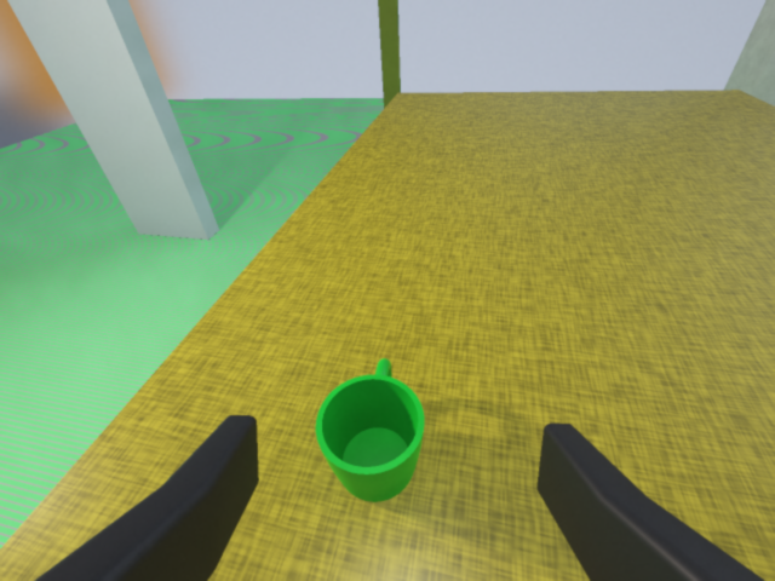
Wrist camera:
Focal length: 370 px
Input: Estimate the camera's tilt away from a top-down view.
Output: Approx. 50 degrees.
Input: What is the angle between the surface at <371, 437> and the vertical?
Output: Approx. 90 degrees.
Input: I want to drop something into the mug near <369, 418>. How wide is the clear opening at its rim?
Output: Approx. 6.4 centimeters.
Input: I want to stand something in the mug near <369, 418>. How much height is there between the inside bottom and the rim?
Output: Approx. 5.6 centimeters.
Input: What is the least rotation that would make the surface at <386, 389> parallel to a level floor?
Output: Approx. 86 degrees.
